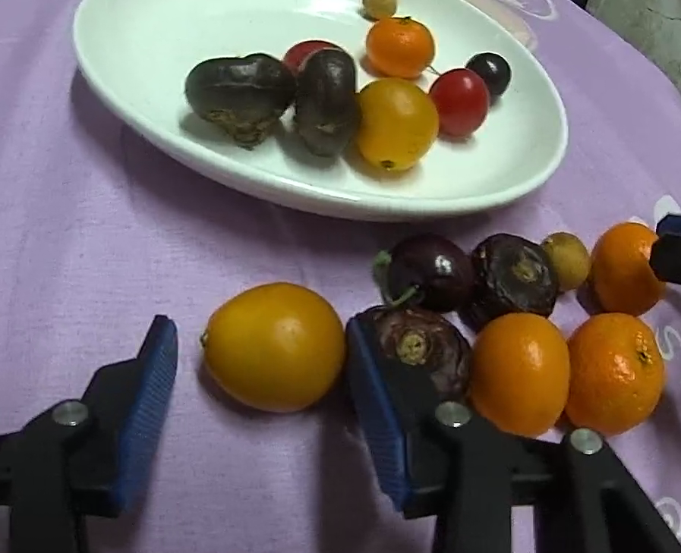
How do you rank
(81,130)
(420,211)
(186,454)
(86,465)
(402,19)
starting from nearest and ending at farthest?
(86,465) < (186,454) < (420,211) < (81,130) < (402,19)

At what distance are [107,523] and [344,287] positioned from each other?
0.107m

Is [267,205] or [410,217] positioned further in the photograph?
[267,205]

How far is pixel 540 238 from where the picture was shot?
8.05 inches

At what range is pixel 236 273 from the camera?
6.07 inches

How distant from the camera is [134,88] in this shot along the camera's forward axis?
17.4cm

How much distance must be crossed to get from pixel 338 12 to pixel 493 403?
0.261 metres

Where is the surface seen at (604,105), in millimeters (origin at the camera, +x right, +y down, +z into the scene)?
(214, -122, 307)

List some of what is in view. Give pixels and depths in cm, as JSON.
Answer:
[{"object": "yellow-orange fruit", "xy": [274, 346], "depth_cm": 11.4}, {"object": "dark purple fruit", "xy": [424, 344], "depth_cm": 13.8}]

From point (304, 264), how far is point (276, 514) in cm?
8.5

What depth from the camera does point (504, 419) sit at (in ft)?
0.420

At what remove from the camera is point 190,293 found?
0.145 meters

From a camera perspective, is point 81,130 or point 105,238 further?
point 81,130

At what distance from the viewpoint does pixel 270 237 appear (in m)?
0.166

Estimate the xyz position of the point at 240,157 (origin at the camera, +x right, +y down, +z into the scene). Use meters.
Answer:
(-0.038, -0.046, 0.172)

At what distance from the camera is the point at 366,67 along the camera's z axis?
238 millimetres

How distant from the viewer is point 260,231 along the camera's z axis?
0.166 metres

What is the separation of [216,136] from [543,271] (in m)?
0.139
